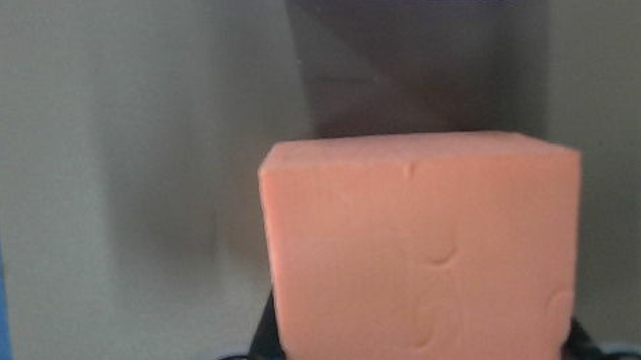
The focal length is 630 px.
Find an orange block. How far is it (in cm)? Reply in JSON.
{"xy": [423, 248], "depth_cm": 12.0}
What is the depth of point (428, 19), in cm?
17.6
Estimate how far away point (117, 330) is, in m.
0.176
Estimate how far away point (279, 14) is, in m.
0.172
